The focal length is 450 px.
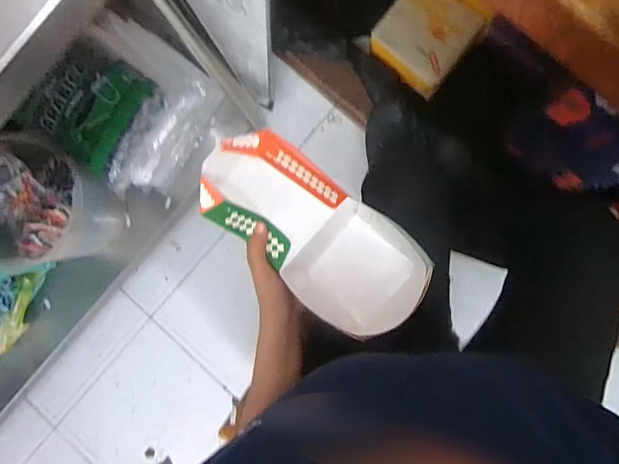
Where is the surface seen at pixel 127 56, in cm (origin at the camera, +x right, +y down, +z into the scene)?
(-32.4, -31.2, 80.8)

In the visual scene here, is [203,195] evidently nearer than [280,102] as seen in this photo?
Yes

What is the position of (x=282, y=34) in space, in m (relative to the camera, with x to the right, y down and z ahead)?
(-0.064, -0.473, 1.084)

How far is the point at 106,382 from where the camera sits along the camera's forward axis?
1262 mm

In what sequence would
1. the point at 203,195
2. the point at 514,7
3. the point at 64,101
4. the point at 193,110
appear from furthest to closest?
1. the point at 193,110
2. the point at 64,101
3. the point at 203,195
4. the point at 514,7

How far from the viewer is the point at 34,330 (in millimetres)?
1167

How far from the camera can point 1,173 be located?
79.7 cm

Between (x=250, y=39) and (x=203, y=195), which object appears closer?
(x=203, y=195)

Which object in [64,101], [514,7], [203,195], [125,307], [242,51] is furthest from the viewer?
[125,307]

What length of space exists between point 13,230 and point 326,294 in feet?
2.263

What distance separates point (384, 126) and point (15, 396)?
3.667 ft

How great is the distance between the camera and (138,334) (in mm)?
1244

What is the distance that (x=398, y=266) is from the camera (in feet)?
1.628

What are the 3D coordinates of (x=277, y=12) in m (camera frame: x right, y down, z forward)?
(-0.078, -0.529, 1.092)

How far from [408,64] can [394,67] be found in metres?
0.033

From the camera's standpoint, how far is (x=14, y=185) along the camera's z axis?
80.8 centimetres

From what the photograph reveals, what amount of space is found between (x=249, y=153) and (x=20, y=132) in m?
0.619

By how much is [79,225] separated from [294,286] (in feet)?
1.891

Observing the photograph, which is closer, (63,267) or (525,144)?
(525,144)

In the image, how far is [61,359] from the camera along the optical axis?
1232mm

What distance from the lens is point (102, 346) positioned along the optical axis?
1250mm

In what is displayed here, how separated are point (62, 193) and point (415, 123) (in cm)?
75.5

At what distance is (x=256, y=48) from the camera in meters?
0.989
